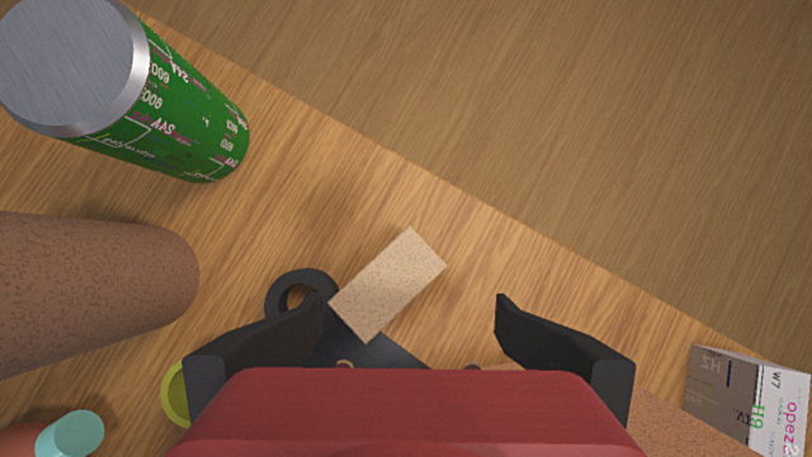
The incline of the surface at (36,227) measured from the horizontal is 89 deg.
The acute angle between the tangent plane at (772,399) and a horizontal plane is 0 deg.
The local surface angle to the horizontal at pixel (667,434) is 90 deg.
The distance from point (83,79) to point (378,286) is 7 inches.
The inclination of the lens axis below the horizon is 86 deg.
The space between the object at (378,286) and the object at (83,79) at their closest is 5 inches.
